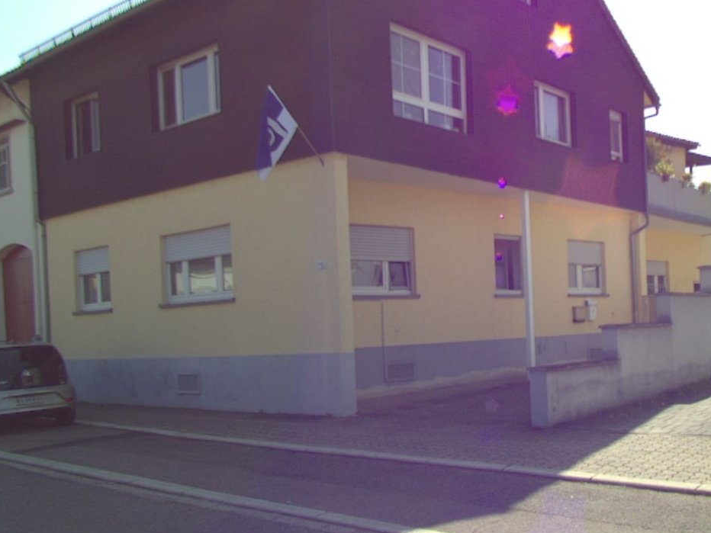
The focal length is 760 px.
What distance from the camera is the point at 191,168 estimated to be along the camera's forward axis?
14.9 metres

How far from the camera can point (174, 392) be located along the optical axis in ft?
50.1

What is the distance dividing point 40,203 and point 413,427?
11910mm

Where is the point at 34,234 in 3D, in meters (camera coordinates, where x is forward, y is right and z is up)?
(19.44, -7.32, 0.67)

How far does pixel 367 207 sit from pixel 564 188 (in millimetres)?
4893

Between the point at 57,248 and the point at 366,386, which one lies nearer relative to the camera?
the point at 366,386

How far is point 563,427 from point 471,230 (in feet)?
23.8

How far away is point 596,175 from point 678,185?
18.0 feet

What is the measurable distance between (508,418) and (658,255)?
15.5 meters

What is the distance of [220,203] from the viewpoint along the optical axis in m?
14.4

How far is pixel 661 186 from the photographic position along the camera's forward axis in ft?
67.9

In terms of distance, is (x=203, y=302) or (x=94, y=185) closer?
(x=203, y=302)

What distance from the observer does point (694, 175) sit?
884 inches

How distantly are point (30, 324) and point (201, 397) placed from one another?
7834 mm

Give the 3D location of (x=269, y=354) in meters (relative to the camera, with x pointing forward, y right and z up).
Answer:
(13.41, -1.42, -1.48)

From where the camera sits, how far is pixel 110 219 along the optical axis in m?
17.1

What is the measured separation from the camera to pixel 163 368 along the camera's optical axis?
15.5 metres

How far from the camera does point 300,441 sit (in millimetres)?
10371

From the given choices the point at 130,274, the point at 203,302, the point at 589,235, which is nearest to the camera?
the point at 203,302

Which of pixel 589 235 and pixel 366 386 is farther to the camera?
pixel 589 235

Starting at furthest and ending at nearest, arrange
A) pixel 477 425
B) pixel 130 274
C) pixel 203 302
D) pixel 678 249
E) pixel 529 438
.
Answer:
pixel 678 249
pixel 130 274
pixel 203 302
pixel 477 425
pixel 529 438

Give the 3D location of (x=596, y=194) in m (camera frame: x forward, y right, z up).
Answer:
(17.82, 5.78, 1.72)

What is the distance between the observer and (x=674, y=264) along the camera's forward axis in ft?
80.5
